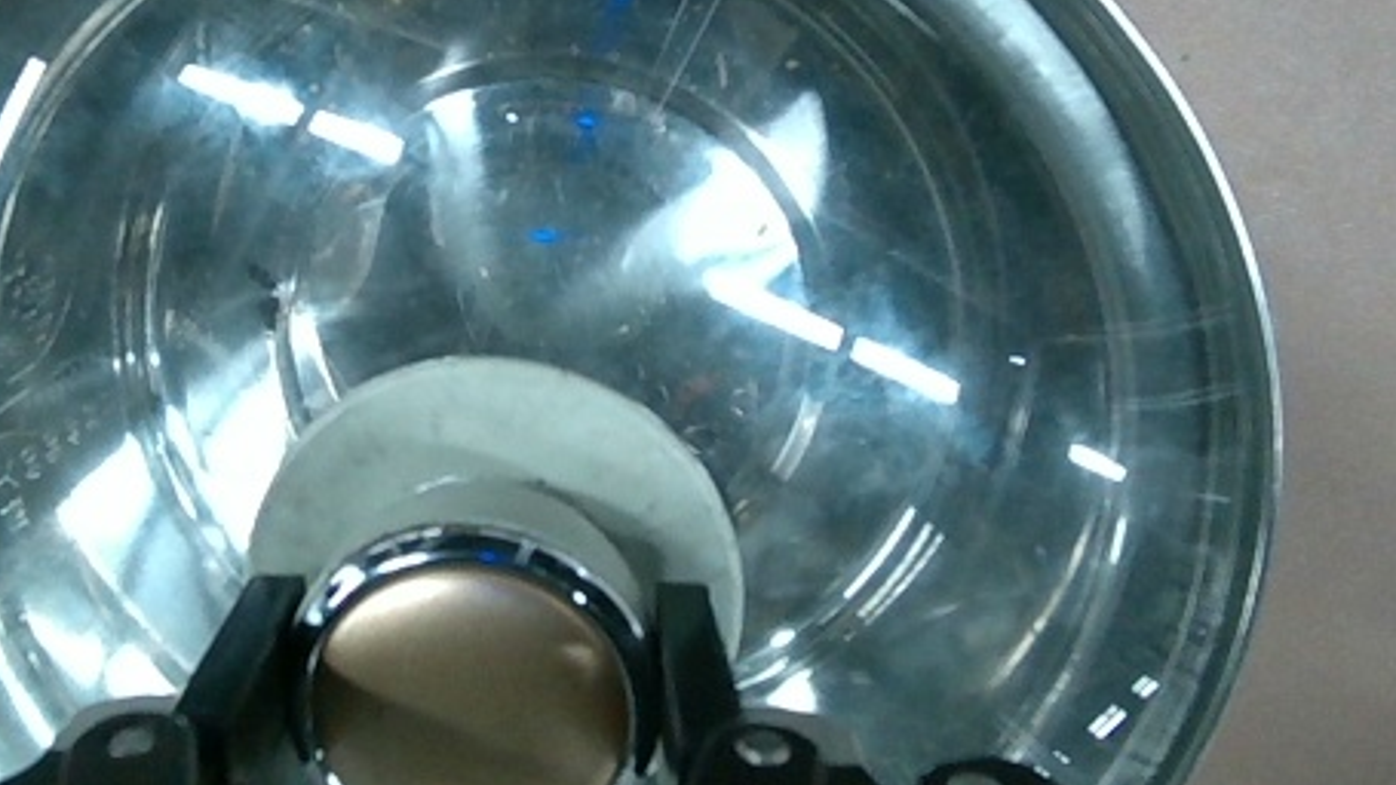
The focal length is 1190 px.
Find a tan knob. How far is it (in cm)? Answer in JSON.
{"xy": [470, 691], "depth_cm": 13.7}
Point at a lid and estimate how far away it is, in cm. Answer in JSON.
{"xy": [544, 194], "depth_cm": 26.3}
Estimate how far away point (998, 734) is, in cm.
21.4
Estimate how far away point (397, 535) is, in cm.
13.7
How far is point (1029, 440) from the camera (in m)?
0.223
